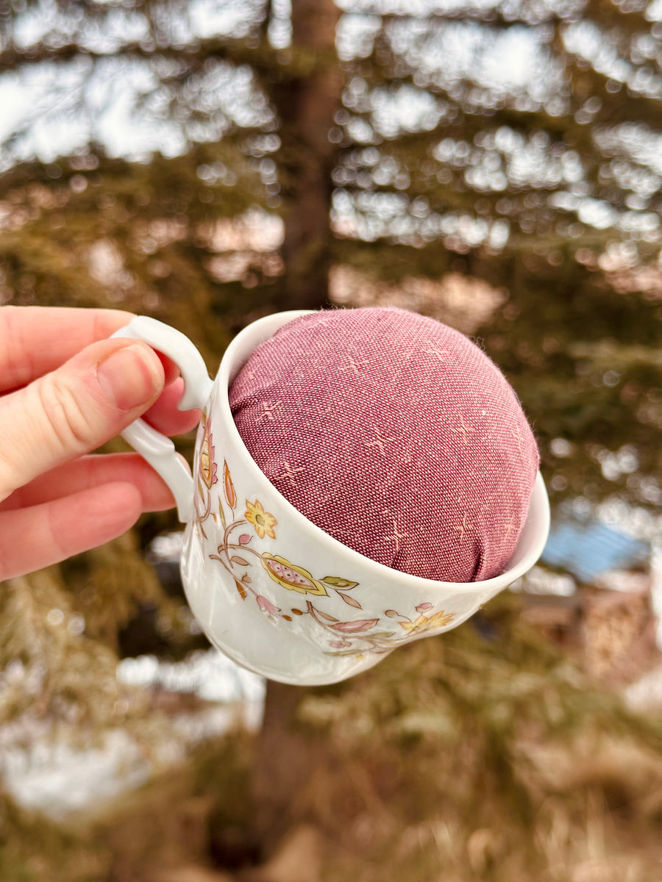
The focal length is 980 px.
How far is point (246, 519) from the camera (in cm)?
19.9
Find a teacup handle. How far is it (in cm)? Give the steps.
Location: (189, 400)
Edges: (162, 323), (182, 522)
Size in pixels = sqrt((182 - 162)^2 + (522 - 323)^2) = 200 px
True size: about 4.6 cm
Depth = focal length * true size / size in pixels = 980 * 4.6 / 200 = 22.5 cm
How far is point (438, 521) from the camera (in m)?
0.198
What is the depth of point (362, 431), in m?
0.196
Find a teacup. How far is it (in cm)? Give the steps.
Location: (283, 551)
Edges: (118, 332), (396, 647)
Size in pixels = sqrt((396 - 118)^2 + (647 - 332)^2) = 420 px
True size: about 9.0 cm
Depth = focal length * true size / size in pixels = 980 * 9.0 / 420 = 21.0 cm
